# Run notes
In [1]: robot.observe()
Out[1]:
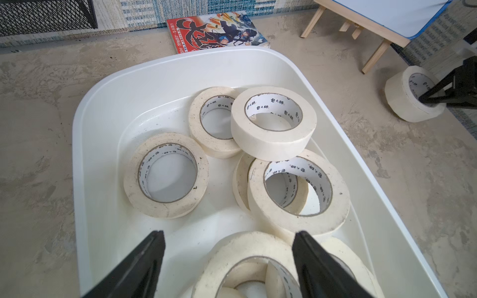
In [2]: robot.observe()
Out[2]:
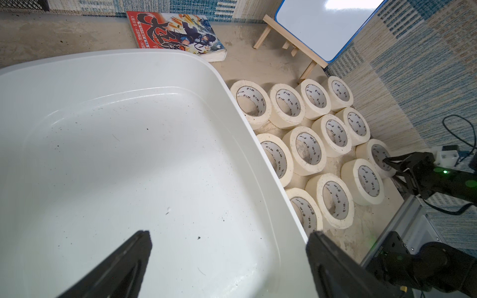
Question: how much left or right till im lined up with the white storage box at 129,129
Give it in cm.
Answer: 18.2 to the left

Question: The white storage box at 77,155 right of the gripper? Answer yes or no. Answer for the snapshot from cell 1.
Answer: no

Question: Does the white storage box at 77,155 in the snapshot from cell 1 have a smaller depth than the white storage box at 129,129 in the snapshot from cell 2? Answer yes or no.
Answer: yes

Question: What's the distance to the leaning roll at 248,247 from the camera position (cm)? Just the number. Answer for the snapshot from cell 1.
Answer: 15.0

